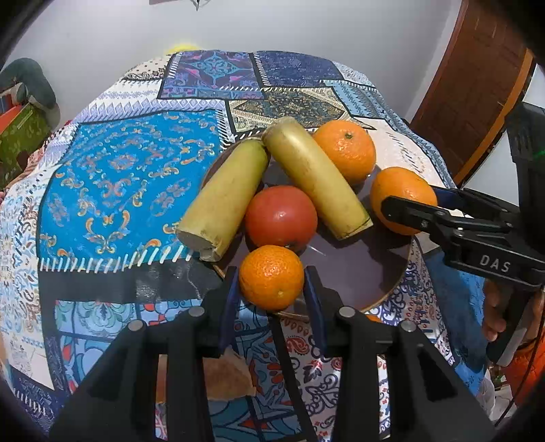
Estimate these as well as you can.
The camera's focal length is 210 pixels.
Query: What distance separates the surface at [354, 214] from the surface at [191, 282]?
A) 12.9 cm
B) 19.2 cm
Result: A
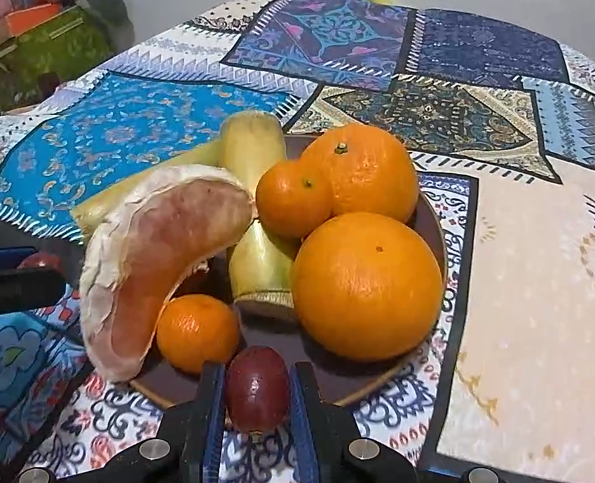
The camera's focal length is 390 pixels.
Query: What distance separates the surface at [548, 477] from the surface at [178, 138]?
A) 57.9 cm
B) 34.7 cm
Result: B
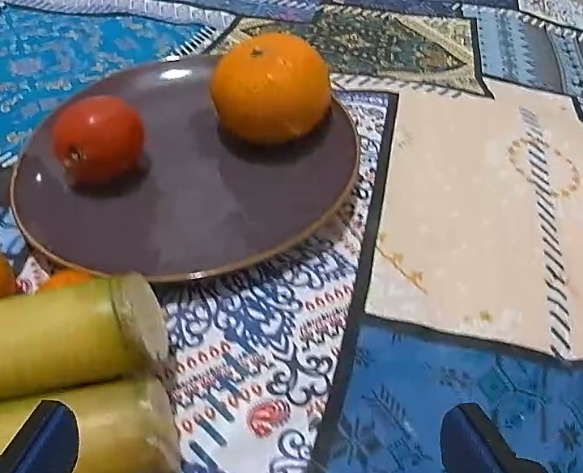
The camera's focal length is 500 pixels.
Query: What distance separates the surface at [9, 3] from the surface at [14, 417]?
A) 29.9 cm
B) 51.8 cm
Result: B
